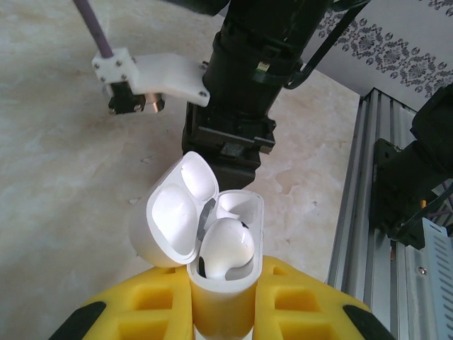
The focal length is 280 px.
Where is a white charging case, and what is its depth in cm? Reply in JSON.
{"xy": [168, 226], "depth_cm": 7.9}
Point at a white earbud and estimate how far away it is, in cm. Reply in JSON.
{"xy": [227, 248], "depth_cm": 7.4}
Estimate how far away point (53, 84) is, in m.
0.312
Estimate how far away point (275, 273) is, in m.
0.080
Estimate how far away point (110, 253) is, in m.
0.219
